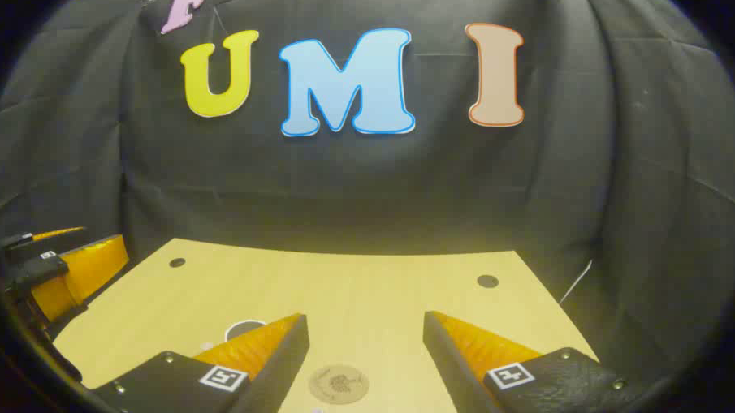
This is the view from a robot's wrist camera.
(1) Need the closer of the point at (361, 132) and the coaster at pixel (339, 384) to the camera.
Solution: coaster at pixel (339, 384)
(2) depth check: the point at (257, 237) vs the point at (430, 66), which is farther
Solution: point at (257, 237)
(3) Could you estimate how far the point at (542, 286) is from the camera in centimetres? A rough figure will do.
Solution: 50
